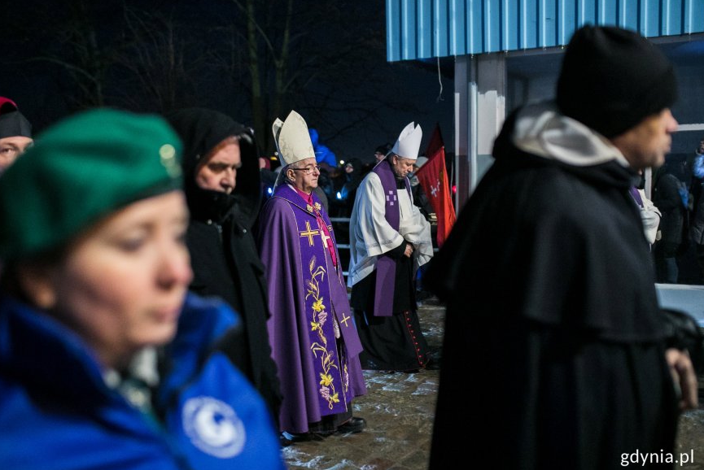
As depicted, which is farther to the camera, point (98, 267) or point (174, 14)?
point (174, 14)

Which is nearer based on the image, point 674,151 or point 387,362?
point 387,362

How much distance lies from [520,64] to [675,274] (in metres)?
3.33

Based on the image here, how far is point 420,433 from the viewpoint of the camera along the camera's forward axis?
4.77 metres

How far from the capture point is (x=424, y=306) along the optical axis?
9.38 meters

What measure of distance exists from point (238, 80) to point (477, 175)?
43.4 ft

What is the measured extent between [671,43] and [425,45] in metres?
2.73

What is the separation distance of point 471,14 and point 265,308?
20.1 feet

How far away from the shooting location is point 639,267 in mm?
2005

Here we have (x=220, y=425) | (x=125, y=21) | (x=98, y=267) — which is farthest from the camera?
(x=125, y=21)

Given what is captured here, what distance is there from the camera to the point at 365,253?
651 cm

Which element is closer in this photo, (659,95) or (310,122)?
(659,95)

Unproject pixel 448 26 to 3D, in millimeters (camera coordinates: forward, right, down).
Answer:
(8428, 1149, -2476)

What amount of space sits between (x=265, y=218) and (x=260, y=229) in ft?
0.27

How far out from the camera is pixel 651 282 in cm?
204

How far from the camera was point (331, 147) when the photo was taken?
2186 centimetres

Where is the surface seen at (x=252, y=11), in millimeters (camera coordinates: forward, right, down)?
(19852, -2778, -6249)

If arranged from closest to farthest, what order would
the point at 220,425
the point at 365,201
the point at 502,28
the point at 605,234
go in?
the point at 220,425 → the point at 605,234 → the point at 365,201 → the point at 502,28

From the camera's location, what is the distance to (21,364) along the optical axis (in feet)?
3.55

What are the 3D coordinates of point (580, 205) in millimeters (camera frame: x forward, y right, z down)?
(1988, 639, -83)

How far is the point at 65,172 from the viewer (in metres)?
1.05

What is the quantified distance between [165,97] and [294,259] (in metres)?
14.2

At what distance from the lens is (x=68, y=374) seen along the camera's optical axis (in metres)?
1.06
